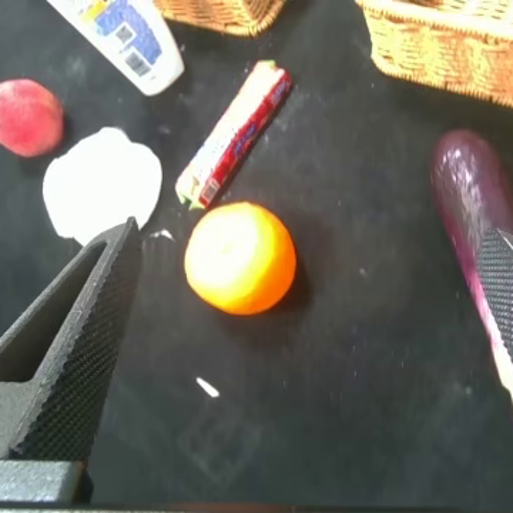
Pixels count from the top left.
If the white bottle at 121,23 started tipping sideways toward the eggplant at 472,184, which side of the white bottle at 121,23, left or right as the camera sees it, would need a brace? right
If y grows downward from the top of the photo, does the eggplant have a bigger y than the white bottle at 121,23? yes
Cutting the print down the middle and keeping only the right piece, would you still have most of the eggplant? yes
If the image were displayed upside down on a monitor, which of the orange at 241,257 or the white bottle at 121,23 would a viewer see further up the screen? the orange
Consider two statements: the orange at 241,257 is to the right of the white bottle at 121,23, and the orange at 241,257 is to the left of the white bottle at 121,23. Which statement fails, the first claim or the second claim? the second claim
